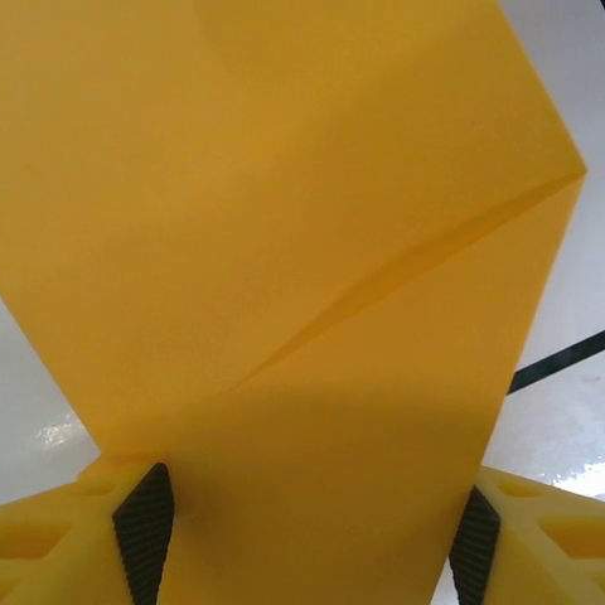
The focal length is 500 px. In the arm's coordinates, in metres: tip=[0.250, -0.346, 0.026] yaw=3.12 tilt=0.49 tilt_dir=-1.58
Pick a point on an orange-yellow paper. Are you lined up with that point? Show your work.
Orange-yellow paper: at (309, 378)
Going straight down, the gripper lands at: (307, 487)
Error right in the picture: about 0.001 m
Error up in the picture: about 0.022 m
Picture right, in the arm's axes = (cos(yaw), sin(yaw)) = (cos(3.12), sin(3.12)) = (-1.000, 0.022)
Picture up, in the arm's axes = (-sin(yaw), cos(yaw)) = (-0.022, -1.000)
Move = error right * picture right + error up * picture up = 0.001 * (-1.000, 0.022) + 0.022 * (-0.022, -1.000) = (-0.001, -0.022) m
New position = tip + move = (0.250, -0.346) + (-0.001, -0.022) = (0.249, -0.368) m
Distance to move = sqrt((-0.001)^2 + (-0.022)^2) = 0.022 m
Lined up (within 0.02 m)? 0.022 >= 0.02, so no
